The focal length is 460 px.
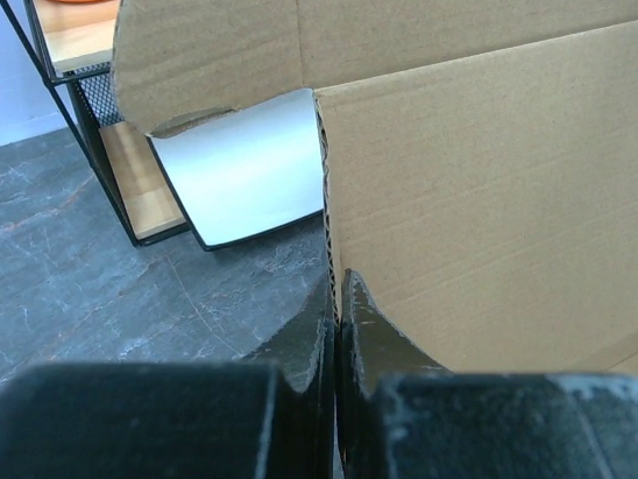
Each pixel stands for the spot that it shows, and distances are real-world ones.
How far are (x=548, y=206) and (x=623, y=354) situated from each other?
181 millimetres

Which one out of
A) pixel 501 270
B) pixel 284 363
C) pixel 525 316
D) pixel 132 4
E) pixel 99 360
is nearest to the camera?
pixel 284 363

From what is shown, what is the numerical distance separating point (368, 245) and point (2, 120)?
0.461 metres

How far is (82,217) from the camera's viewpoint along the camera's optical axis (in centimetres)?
41.3

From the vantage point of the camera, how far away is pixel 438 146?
16.0 cm

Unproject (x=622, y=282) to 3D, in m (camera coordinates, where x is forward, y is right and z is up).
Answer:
(0.252, 0.175, -0.025)

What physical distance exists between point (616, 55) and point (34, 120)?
0.517 metres

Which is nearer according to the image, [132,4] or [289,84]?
[132,4]

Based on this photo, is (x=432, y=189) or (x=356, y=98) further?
(x=432, y=189)

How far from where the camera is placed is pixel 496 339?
0.225m

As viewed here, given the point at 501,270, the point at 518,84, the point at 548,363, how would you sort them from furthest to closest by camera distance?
the point at 548,363, the point at 501,270, the point at 518,84

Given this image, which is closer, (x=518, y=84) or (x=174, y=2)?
(x=174, y=2)

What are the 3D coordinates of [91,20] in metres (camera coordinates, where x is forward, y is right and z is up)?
(0.294, -0.145, 0.140)

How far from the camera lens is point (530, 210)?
7.71 inches

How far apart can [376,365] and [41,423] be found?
0.054 meters

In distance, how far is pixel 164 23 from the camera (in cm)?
10.5

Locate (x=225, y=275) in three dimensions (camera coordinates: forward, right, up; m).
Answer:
(0.373, -0.075, -0.029)

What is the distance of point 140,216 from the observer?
39.3cm

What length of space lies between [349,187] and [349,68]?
0.037 metres

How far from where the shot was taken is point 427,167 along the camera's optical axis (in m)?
0.162

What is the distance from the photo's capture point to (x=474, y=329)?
21.4cm

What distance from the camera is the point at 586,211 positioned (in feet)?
0.693

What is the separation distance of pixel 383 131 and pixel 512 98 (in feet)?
0.188
